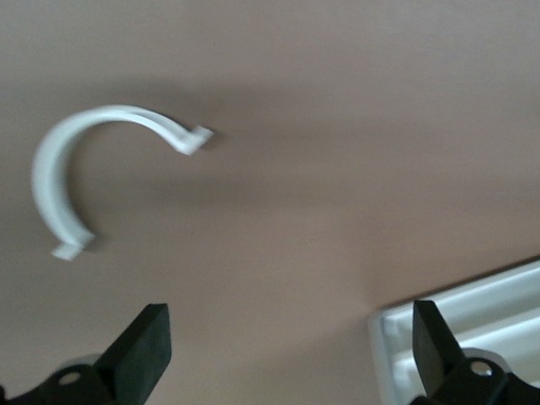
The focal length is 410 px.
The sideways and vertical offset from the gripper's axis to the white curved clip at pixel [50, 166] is 24.9cm left and 3.0cm up.
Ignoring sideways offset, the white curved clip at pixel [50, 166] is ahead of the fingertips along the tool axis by 23.3cm.
